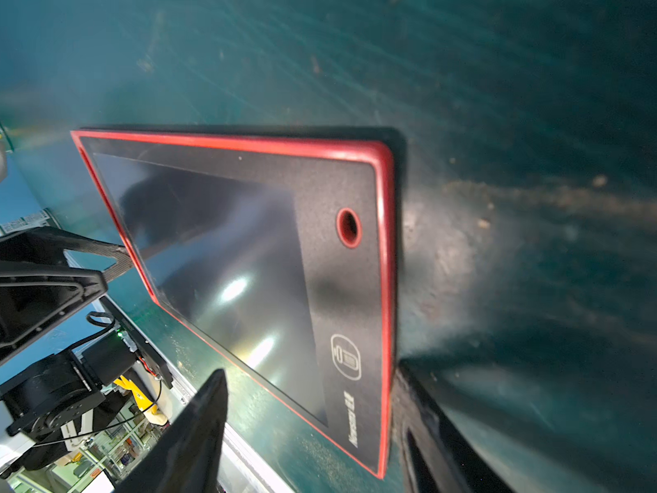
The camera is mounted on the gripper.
Depth reading at the spot at <322, 127>, in mm? -> Approximately 70 millimetres
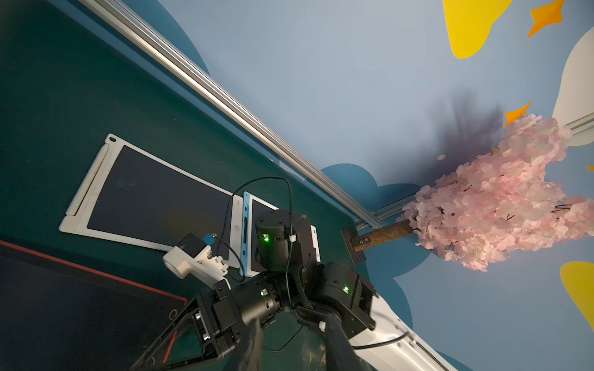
Depth reading at the spot at <418, 313>, in mm? -> Approximately 709 millimetres
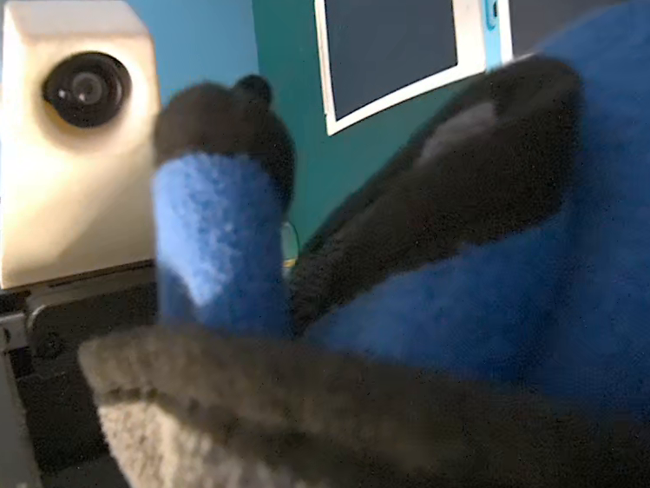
Depth reading at the spot at <394, 40>, in mm? -> Approximately 488 millimetres
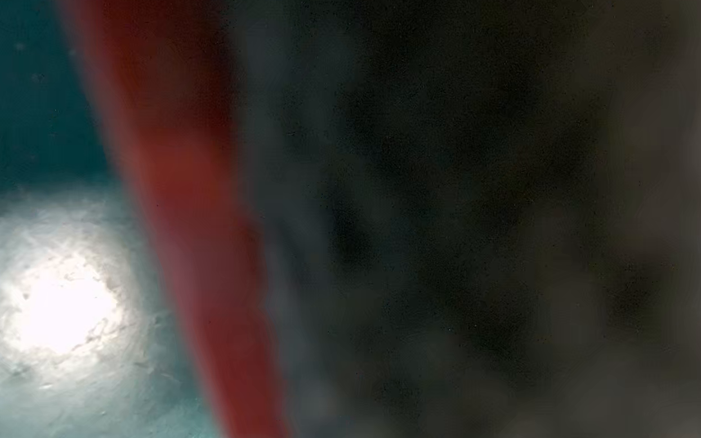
Depth reading at the spot at <96, 260>, in mm? -> Approximately 117 millimetres
